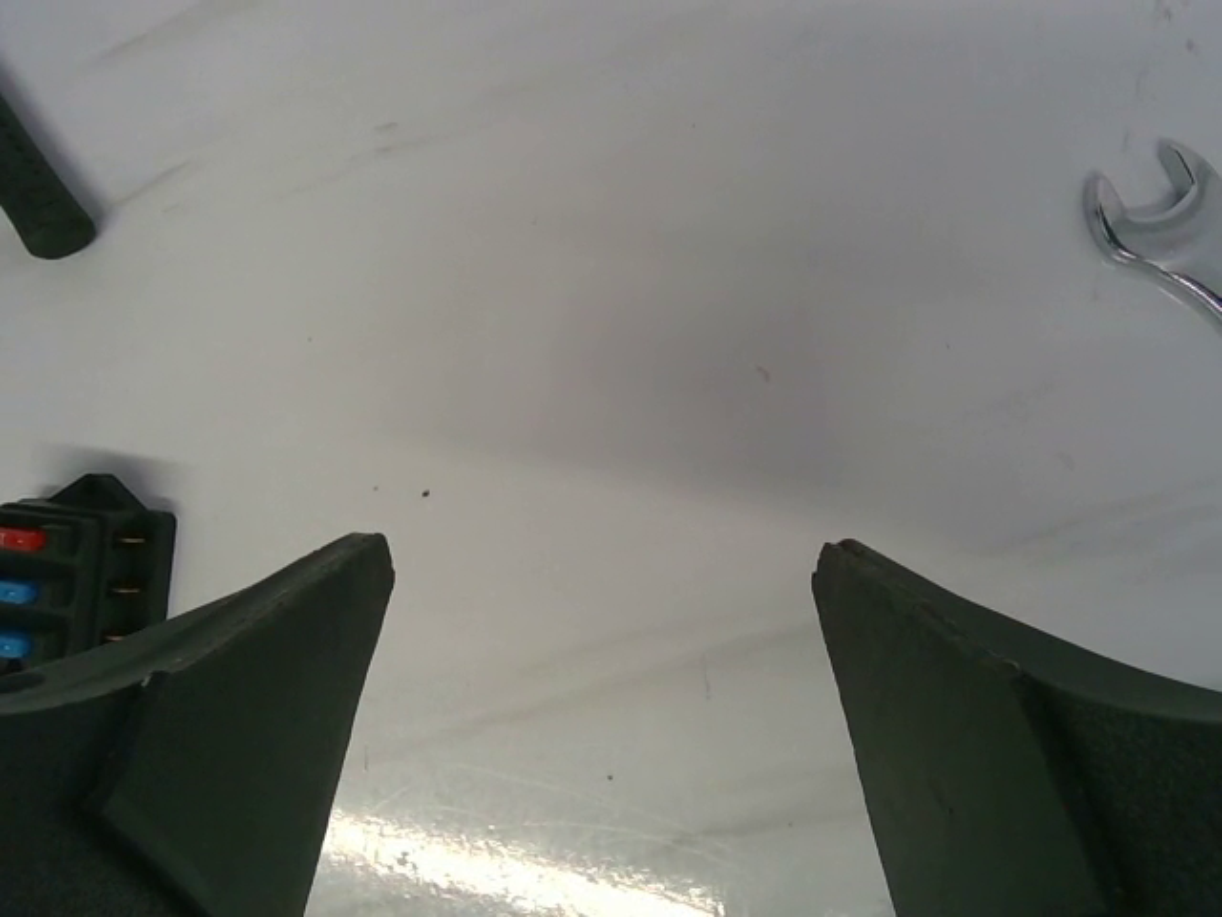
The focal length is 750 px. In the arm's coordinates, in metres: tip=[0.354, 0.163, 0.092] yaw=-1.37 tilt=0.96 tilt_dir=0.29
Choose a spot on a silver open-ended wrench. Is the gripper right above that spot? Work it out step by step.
Silver open-ended wrench: pixel (1169, 239)
Going straight down, the gripper lands at: (630, 544)
Offset right in the image ≈ 0.155 m
Offset up in the image ≈ 0.087 m
Image right, in the arm's axes = (cos(yaw), sin(yaw)) = (cos(-1.37), sin(-1.37)) = (0.199, -0.980)
Image up, in the arm's axes = (-sin(yaw), cos(yaw)) = (0.980, 0.199)
Move = offset right * image right + offset up * image up = 0.155 * (0.199, -0.980) + 0.087 * (0.980, 0.199) = (0.116, -0.135) m
New position = tip + move = (0.354, 0.163) + (0.116, -0.135) = (0.470, 0.028) m
Distance to move = sqrt(0.116^2 + (-0.135)^2) = 0.178 m
Lined up (within 0.02 m)? 0.178 >= 0.02, so no
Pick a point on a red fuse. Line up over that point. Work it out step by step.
Red fuse: pixel (14, 539)
Going straight down, the gripper lands at: (630, 544)
Offset right in the image ≈ -0.172 m
Offset up in the image ≈ 0.001 m
Image right, in the arm's axes = (cos(yaw), sin(yaw)) = (cos(-1.37), sin(-1.37)) = (0.199, -0.980)
Image up, in the arm's axes = (-sin(yaw), cos(yaw)) = (0.980, 0.199)
Move = offset right * image right + offset up * image up = -0.172 * (0.199, -0.980) + 0.001 * (0.980, 0.199) = (-0.033, 0.169) m
New position = tip + move = (0.354, 0.163) + (-0.033, 0.169) = (0.321, 0.332) m
Distance to move = sqrt((-0.033)^2 + 0.169^2) = 0.172 m
Already lined up (within 0.02 m)? 0.172 >= 0.02, so no
